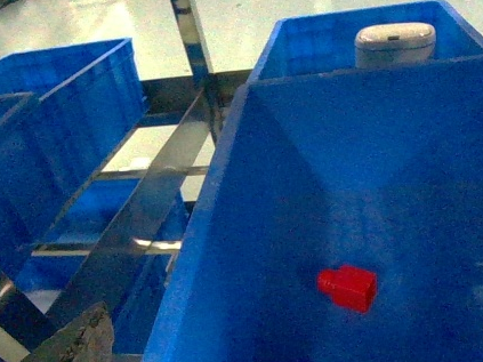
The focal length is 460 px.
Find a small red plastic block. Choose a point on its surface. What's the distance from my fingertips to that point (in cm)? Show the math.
Where the fingertips would meet: pixel (299, 321), depth ~ 10.1 cm
Small red plastic block: pixel (349, 284), depth ~ 46.2 cm
Ahead = object depth - fingertip depth = 46.2 - 10.1 = 36.1 cm
Right of the fingertips ~ 8.3 cm
Down from the fingertips ~ 4.5 cm
Distance = sqrt(ahead**2 + right**2 + down**2) = sqrt(36.1**2 + 8.3**2 + 4.5**2) = 37.3 cm
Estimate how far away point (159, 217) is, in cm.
72.2
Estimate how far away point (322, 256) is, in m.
0.548
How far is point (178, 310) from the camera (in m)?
0.282
